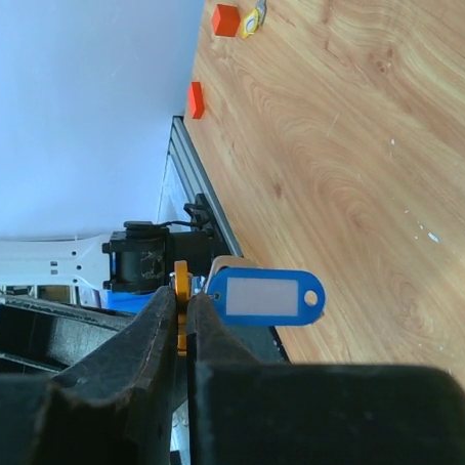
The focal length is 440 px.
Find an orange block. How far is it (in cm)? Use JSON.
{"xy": [195, 92], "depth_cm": 65.6}
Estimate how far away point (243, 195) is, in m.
0.526
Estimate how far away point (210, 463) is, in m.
0.030
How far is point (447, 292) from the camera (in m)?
0.254
